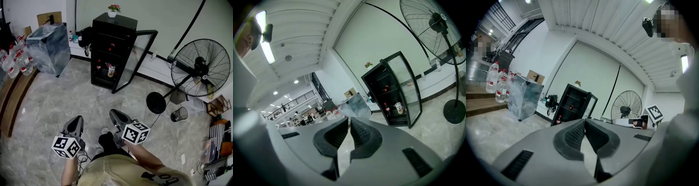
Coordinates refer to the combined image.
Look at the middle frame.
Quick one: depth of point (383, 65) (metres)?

0.529 m

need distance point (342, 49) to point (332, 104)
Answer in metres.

2.236 m

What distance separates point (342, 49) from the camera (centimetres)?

148.7 cm

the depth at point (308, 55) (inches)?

60.1 in

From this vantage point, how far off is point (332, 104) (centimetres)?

248.7 cm

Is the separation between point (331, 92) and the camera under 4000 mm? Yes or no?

yes

